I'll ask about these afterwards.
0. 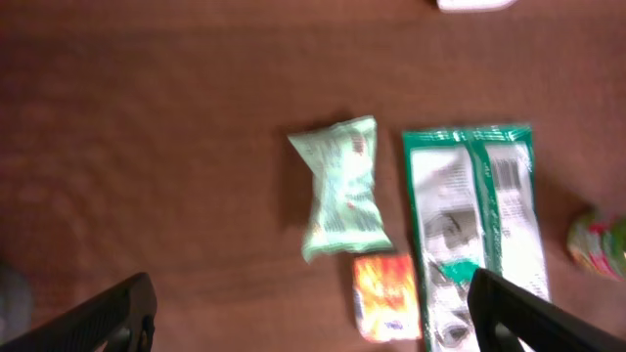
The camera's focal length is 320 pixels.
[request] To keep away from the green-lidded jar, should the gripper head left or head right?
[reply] left
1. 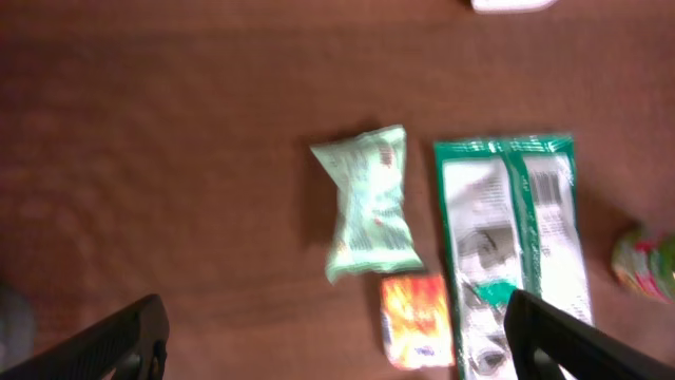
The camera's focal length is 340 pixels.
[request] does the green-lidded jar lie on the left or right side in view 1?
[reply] right
